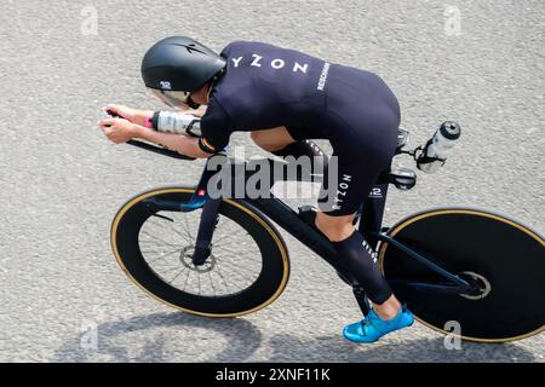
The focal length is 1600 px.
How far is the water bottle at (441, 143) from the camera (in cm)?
783.6
